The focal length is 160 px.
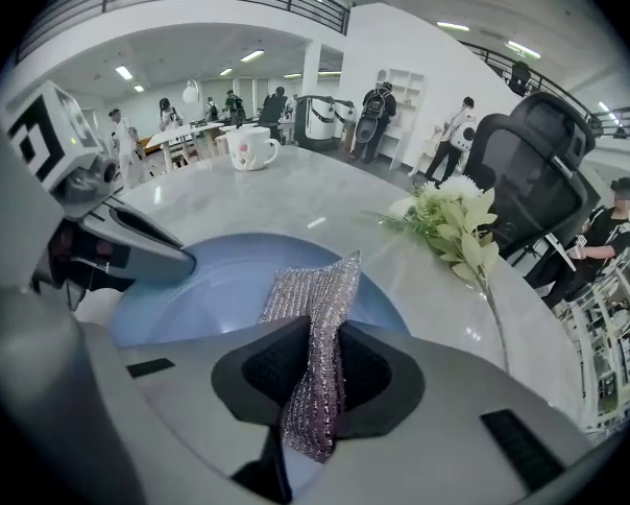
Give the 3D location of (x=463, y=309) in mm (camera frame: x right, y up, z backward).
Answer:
(182, -73, -146)

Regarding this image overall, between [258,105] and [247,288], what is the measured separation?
4.969 meters

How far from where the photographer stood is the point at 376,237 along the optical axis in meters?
0.215

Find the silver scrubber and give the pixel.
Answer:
(313,292)

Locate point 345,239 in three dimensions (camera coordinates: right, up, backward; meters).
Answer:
(0.041, 0.017, -0.208)

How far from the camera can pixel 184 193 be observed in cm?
26.0

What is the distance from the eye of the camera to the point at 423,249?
8.11 inches

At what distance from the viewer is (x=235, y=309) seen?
0.432ft

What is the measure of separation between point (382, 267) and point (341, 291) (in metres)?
0.097

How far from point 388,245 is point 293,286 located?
14.2 centimetres

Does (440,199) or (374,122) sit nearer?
(440,199)

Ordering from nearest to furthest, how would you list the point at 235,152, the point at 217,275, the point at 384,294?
the point at 384,294 < the point at 217,275 < the point at 235,152

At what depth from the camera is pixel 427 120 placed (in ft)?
6.249

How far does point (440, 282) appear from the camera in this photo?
171 millimetres

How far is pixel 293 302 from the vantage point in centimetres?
13.8

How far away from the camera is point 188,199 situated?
24.6 centimetres

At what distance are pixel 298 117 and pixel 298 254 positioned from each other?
3.606 m

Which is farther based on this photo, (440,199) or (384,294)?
(440,199)
